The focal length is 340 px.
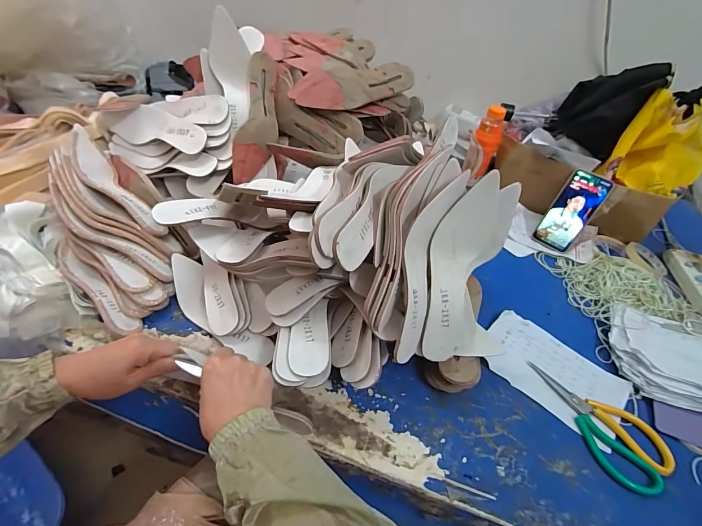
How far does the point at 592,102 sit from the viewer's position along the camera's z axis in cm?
71.5

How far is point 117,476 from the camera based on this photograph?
3.083 ft

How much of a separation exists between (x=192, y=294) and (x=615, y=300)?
73.7 centimetres

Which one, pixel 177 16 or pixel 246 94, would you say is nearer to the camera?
pixel 246 94

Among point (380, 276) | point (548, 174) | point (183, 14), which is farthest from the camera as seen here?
point (183, 14)

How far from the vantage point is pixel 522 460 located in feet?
1.417

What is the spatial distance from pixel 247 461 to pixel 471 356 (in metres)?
0.313

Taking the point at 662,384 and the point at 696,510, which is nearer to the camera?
the point at 696,510

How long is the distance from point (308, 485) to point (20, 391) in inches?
11.57

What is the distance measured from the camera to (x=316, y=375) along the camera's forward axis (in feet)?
1.359

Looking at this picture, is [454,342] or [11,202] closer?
[454,342]

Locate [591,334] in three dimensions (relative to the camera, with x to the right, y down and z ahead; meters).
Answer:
(0.410, 0.122, 0.585)

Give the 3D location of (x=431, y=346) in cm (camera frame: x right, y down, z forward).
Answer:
(10.4, 10.8, 44.1)

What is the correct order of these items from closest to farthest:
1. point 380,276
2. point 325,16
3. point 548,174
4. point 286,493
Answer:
point 286,493
point 380,276
point 548,174
point 325,16

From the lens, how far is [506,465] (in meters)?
0.426

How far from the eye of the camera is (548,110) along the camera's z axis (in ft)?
2.791

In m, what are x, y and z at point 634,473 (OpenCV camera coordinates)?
(0.353, 0.262, 0.427)

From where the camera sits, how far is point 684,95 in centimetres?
65.1

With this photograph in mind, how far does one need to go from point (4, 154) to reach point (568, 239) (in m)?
1.048

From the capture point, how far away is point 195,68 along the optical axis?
74.7cm

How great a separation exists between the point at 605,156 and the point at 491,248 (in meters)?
0.530

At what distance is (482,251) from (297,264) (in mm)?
243

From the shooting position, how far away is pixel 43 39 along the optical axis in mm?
852
